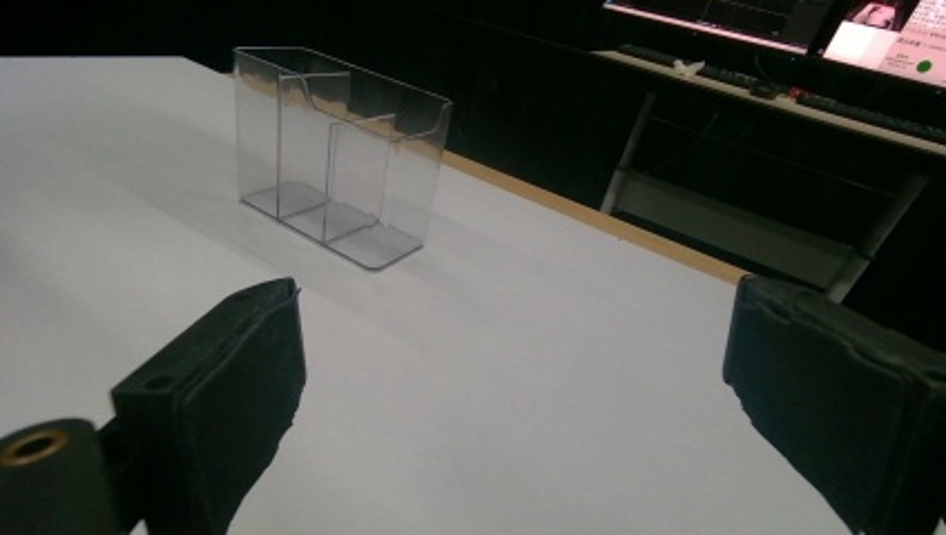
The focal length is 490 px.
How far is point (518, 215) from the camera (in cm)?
42.7
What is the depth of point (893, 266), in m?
1.709
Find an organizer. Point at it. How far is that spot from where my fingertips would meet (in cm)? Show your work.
Where the fingertips would meet: at (510, 295), depth: about 11.2 cm
Organizer: at (342, 128), depth: about 26.6 cm
Forward = object depth - fingertip depth = 26.6 - 11.2 = 15.4 cm
Right of the fingertips: about -8.0 cm
Down from the fingertips: about -8.3 cm
Distance = sqrt(forward^2 + right^2 + down^2) = sqrt(15.4^2 + (-8.0)^2 + (-8.3)^2) = 19.2 cm
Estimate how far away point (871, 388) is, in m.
0.061
